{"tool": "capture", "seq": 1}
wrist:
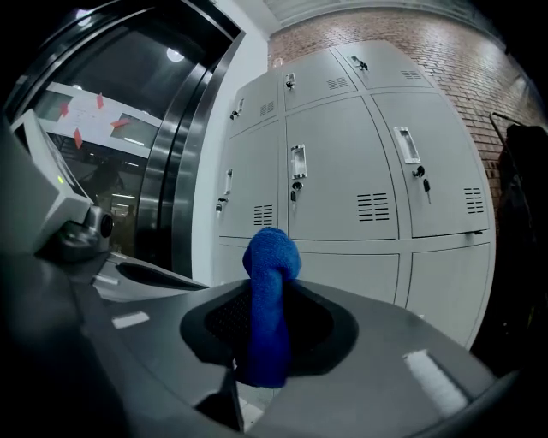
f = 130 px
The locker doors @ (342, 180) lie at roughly 284 millimeters from the camera.
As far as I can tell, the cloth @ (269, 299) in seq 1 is 77 millimeters from the camera.
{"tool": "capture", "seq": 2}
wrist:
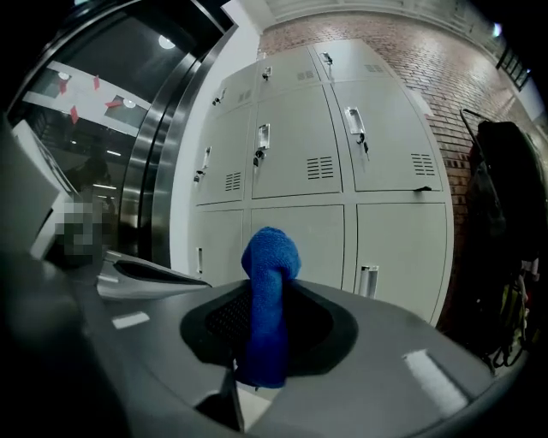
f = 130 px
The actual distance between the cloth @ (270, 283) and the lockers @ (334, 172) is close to 318 millimeters.
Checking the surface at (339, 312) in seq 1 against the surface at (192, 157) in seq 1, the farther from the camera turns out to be the surface at (192, 157) in seq 1.
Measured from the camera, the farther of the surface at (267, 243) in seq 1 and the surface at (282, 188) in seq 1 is the surface at (282, 188) in seq 1.
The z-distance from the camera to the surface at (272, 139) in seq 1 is 410 millimeters.
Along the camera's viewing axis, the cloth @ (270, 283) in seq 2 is 80 millimeters out.
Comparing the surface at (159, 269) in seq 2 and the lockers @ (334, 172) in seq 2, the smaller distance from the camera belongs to the surface at (159, 269) in seq 2.
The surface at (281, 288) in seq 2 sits 83 millimeters from the camera.
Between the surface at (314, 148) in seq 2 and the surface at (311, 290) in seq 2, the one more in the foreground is the surface at (311, 290) in seq 2.
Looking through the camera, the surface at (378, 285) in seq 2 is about 237 millimeters away.
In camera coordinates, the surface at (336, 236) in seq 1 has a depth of 278 millimeters.
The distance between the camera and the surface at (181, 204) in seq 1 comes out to 405 millimeters.
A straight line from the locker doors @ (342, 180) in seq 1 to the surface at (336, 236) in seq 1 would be 136 millimeters long.
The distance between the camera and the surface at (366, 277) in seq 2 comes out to 252 millimeters.
